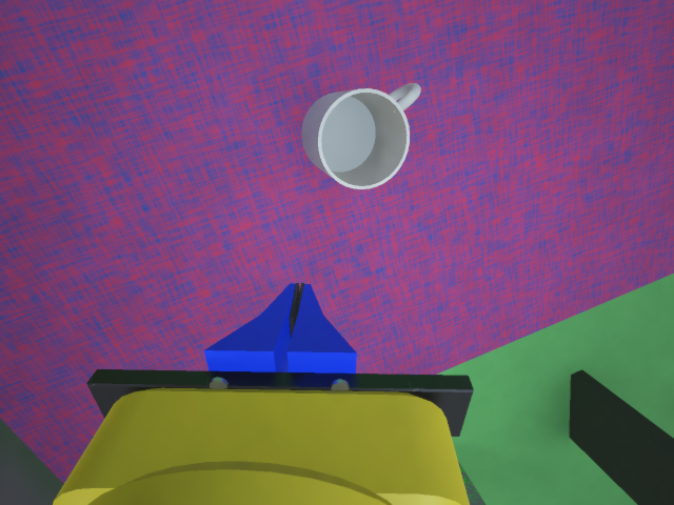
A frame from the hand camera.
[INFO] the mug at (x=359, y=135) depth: 39.7 cm
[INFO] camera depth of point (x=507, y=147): 45.5 cm
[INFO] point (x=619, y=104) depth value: 47.4 cm
